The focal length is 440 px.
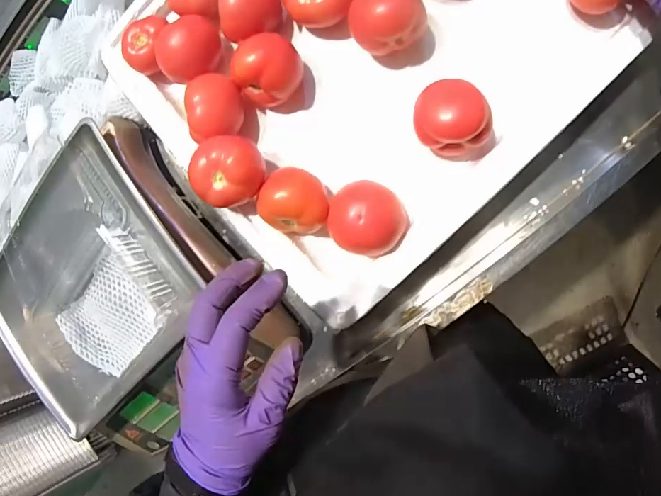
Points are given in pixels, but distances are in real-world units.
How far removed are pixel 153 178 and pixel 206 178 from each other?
108 millimetres

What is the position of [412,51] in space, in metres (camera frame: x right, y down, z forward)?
(0.077, -0.196, 0.400)

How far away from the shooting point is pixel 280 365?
0.270 metres

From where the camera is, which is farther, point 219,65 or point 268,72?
point 219,65

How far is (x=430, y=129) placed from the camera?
36.0cm

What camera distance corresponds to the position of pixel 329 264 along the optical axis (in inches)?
17.27

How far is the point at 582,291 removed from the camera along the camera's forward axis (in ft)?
3.714

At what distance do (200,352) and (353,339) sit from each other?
0.870 feet

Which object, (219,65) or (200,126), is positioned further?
(219,65)

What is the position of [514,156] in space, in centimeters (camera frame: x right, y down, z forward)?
(17.4, -8.8, 38.3)

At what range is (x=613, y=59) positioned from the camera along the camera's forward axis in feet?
1.114

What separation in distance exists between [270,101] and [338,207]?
0.126 metres

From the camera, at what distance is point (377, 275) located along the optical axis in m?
0.426

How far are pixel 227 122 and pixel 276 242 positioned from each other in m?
0.129

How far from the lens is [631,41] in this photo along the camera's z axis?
331 mm

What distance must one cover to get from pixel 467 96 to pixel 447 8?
0.125 metres

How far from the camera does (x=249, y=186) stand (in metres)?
0.396

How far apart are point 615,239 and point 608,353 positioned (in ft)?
1.235

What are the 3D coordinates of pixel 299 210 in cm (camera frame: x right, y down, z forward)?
(-2.8, -3.3, 38.9)

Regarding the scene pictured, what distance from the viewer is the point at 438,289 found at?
46.4cm
